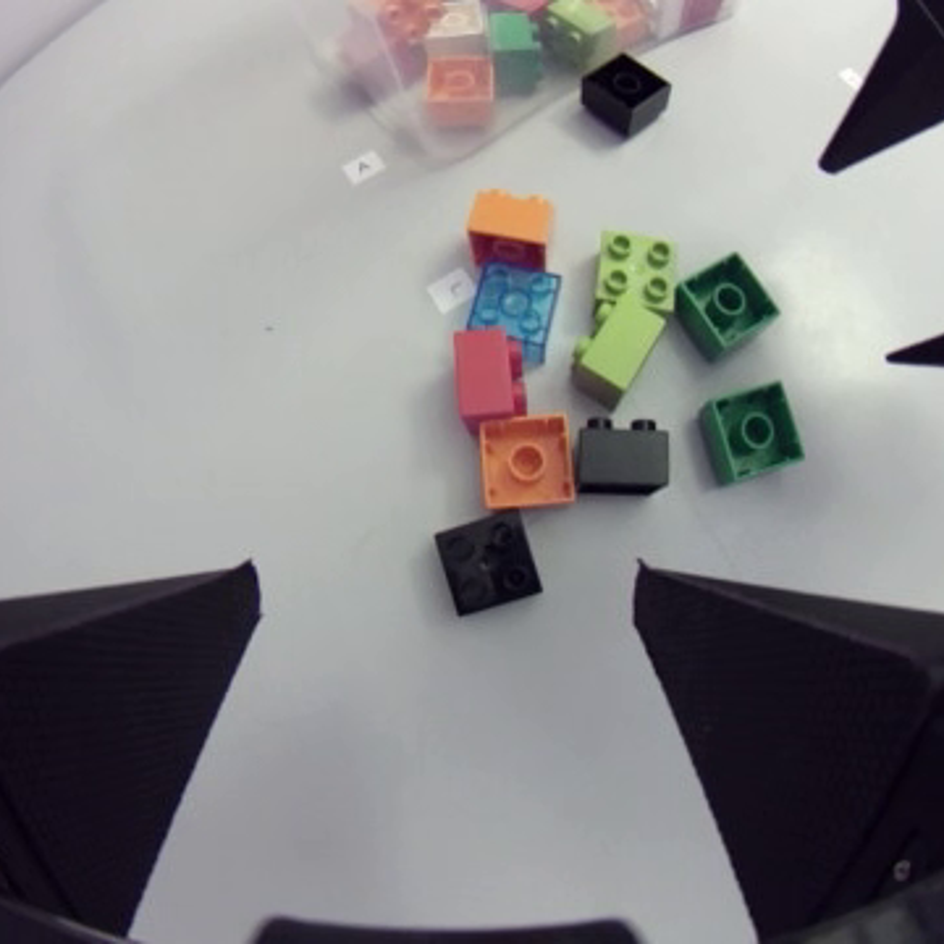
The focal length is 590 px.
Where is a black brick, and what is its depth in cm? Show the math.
Pixel: (489, 557)
Opposite edges: (447, 576), (532, 548)
Size in the image = √((532 - 447)² + (576 - 548)²) = 89 px
Real size ≈ 3.1 cm
Distance from the camera = focal length × real size / size in the image = 590 × 3.1 / 89 = 20.6 cm
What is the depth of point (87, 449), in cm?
26.3
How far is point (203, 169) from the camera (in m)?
0.290
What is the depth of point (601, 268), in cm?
22.1
